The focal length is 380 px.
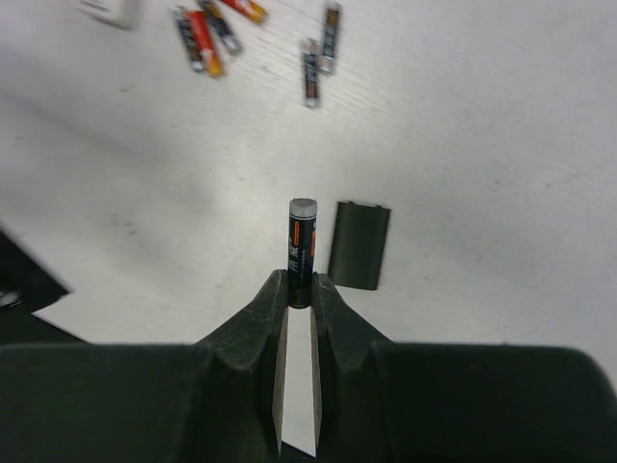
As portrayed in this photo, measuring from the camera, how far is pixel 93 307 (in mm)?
325

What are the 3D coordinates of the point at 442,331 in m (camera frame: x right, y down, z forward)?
(0.105, 0.078, 0.293)

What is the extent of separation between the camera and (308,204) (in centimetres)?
13.0

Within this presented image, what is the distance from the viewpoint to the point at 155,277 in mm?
311

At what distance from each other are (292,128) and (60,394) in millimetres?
254

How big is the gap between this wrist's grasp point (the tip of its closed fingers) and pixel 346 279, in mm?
139

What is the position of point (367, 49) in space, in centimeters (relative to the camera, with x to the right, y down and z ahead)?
(4.1, -12.0, 25.2)

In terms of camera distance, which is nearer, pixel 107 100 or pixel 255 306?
pixel 255 306

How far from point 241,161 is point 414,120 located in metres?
0.126

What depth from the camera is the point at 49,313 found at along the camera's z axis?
1.089ft

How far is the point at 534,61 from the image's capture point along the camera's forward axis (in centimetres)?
24.2

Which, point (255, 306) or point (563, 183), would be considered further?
point (563, 183)

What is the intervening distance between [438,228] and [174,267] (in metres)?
0.208

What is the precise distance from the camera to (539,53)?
24.1cm

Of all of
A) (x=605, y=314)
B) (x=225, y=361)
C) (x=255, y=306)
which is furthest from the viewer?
(x=605, y=314)

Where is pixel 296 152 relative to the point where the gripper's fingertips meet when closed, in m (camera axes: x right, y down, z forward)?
(-0.004, -0.074, 0.124)

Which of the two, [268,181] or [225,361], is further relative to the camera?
[268,181]

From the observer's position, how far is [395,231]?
279 millimetres

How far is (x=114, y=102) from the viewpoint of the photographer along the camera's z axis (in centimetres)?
28.0

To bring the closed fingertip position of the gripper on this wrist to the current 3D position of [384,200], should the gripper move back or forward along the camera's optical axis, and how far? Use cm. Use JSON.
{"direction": "forward", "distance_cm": 12.5}

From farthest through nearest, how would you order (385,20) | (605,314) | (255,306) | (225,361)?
(605,314) → (385,20) → (255,306) → (225,361)

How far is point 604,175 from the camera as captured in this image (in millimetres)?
253

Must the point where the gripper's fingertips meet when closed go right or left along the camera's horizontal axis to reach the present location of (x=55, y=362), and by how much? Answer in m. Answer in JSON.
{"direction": "left", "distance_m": 0.019}

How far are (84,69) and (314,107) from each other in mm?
173

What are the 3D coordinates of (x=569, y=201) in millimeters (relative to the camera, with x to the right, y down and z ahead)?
(182, -20, 260)

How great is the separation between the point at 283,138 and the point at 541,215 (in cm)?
18.9
